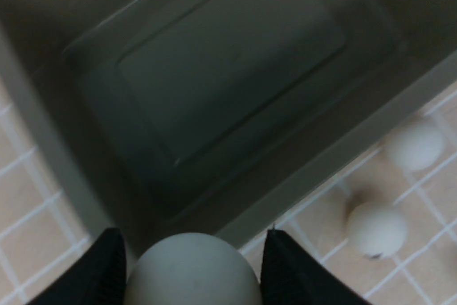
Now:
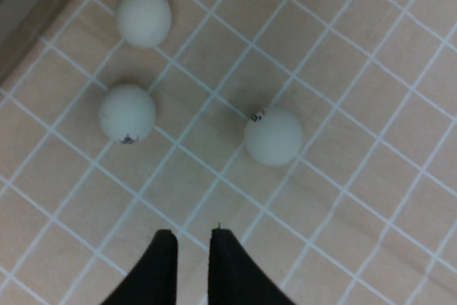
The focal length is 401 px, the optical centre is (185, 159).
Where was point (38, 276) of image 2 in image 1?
out of view
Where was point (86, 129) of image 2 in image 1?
[339, 206]
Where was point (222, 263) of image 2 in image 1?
on the gripper
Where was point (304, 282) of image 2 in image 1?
out of view
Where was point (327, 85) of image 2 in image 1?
out of view
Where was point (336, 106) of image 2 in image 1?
out of view
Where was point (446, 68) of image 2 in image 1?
out of view
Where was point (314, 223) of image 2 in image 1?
out of view
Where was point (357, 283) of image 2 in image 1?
out of view
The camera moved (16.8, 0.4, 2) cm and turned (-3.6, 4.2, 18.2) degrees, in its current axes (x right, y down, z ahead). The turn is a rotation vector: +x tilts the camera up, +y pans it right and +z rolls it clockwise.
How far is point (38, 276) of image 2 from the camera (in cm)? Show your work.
Same point in image 1: out of view, so can't triangulate
Depth by eye ≈ 28.0 cm
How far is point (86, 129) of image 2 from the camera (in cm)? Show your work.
Same point in image 1: (339, 206)
Lens distortion: small
Corrected for the turn = (339, 206) rotated by (3.6, -4.2, -18.2) degrees = (309, 136)
Parallax in x = 309 − 86 = 223 px
Pixels from centre = 309 − 185 = 124 px
Depth = (focal length × move right − pixels from centre × move ahead) / parallax = (401 × 16.8 − 124 × 2) / 223 = (6736.8 − 248) / 223 = 6488.8 / 223 = 29.1 cm
